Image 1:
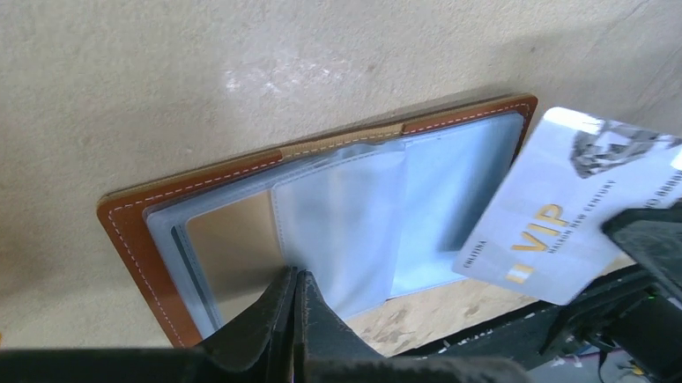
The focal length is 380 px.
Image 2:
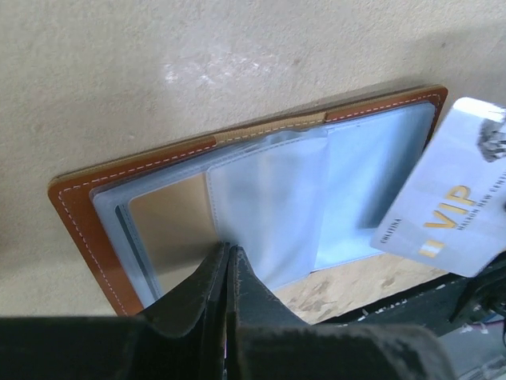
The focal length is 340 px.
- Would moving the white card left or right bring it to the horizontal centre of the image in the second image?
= left
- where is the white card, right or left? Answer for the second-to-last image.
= right
